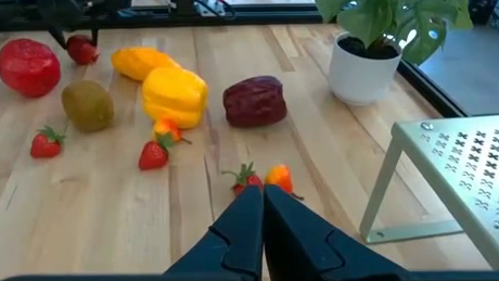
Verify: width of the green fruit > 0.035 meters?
yes
